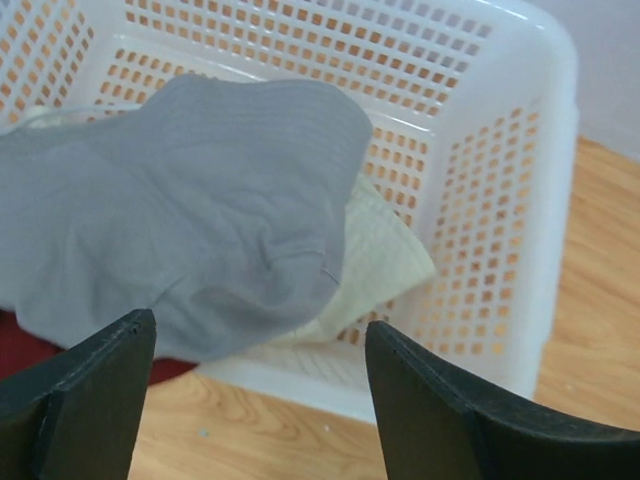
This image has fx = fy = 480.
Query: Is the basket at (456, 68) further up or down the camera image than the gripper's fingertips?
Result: up
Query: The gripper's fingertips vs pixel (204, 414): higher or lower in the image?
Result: higher
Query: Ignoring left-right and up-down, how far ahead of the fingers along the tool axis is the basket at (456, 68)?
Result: ~0.236 m
